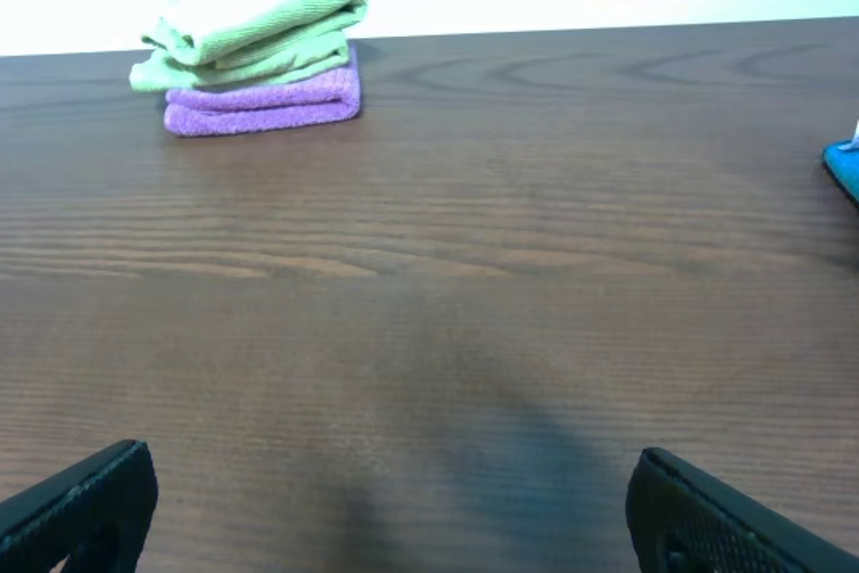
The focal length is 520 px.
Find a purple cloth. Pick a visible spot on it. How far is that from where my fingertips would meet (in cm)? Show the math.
Where the fingertips would meet: at (382, 470), depth ≈ 9.5 cm
Purple cloth: at (317, 101), depth ≈ 40.4 cm
Ahead = object depth − fingertip depth = 40.4 − 9.5 = 30.9 cm
Right of the fingertips ≈ -5.4 cm
Down from the fingertips ≈ -18.0 cm
Distance = √(ahead² + right² + down²) = √(30.9² + (-5.4)² + (-18.0)²) = 36.2 cm
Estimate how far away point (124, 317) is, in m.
0.28
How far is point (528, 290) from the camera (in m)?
0.27
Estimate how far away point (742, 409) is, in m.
0.21
